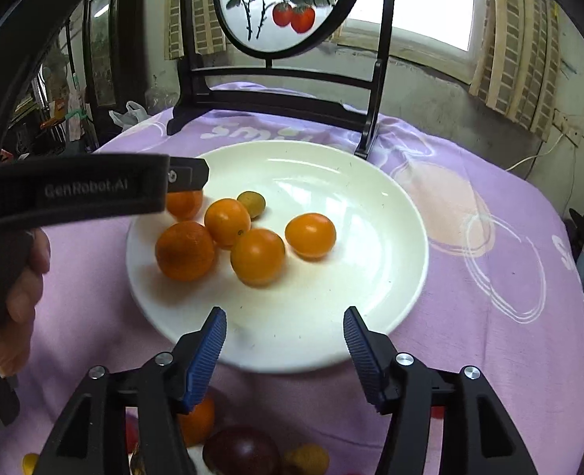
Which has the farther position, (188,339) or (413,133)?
(413,133)

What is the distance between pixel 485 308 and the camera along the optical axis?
164 millimetres

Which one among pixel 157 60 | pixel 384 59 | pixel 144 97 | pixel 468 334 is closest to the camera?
pixel 468 334

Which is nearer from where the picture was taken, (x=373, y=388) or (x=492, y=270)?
(x=373, y=388)

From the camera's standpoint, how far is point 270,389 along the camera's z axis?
5.23 inches

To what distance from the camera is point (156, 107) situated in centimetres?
113.0

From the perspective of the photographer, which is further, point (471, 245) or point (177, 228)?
point (471, 245)

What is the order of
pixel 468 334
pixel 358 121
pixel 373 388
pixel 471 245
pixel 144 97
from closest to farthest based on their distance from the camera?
pixel 373 388 → pixel 468 334 → pixel 471 245 → pixel 358 121 → pixel 144 97

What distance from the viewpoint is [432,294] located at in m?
0.181

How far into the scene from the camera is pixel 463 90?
59.9 centimetres

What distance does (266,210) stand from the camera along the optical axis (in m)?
0.237

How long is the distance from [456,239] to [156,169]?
0.266 m

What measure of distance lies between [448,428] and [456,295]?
0.161m

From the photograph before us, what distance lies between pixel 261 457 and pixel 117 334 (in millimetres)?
142

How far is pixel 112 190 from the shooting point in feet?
0.211

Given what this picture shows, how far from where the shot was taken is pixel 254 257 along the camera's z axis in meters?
0.158

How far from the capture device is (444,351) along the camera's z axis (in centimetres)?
14.7

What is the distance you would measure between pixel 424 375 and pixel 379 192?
20.2 centimetres

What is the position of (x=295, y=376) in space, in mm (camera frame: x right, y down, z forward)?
(3, 89, 140)

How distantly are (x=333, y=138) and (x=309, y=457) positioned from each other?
0.375 m

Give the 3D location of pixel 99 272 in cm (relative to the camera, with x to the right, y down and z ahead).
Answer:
(-18.6, 3.1, 18.1)

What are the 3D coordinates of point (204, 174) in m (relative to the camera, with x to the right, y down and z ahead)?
(-0.051, -0.037, 0.134)

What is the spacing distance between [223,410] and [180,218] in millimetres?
169
